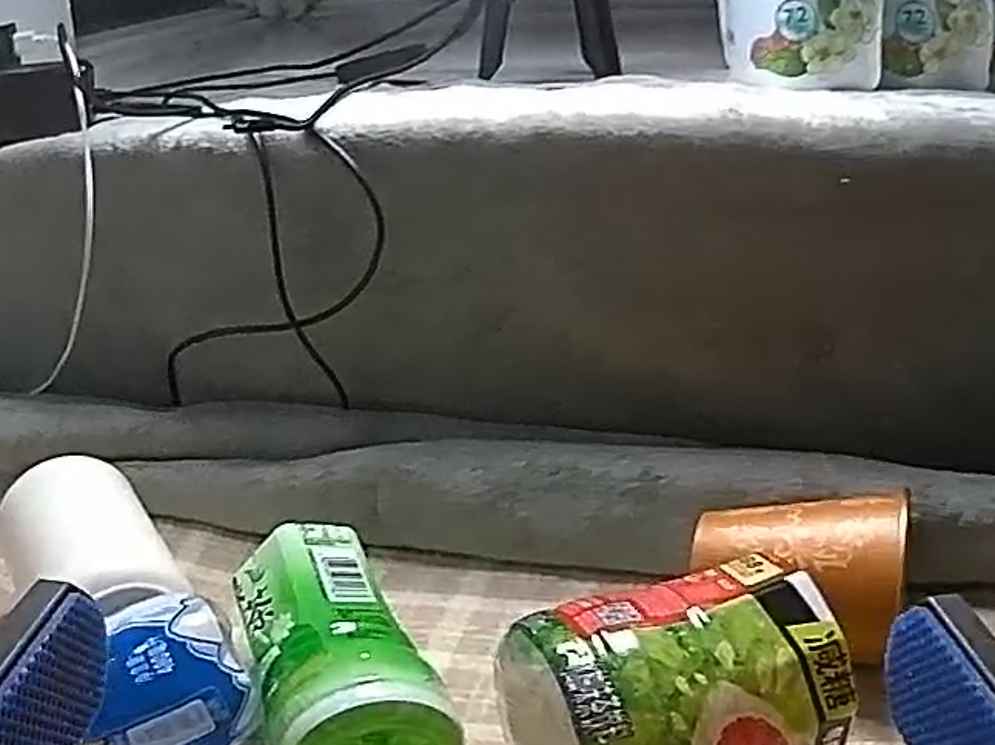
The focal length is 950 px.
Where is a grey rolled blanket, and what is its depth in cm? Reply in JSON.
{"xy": [639, 488], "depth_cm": 40.2}
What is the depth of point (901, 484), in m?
0.37
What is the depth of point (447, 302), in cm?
43.3
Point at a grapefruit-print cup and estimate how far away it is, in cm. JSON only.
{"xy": [678, 704], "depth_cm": 24.8}
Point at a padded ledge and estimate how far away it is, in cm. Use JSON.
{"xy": [639, 265], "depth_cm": 40.4}
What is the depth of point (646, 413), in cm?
43.1
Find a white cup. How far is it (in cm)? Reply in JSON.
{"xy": [77, 519], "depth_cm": 36.0}
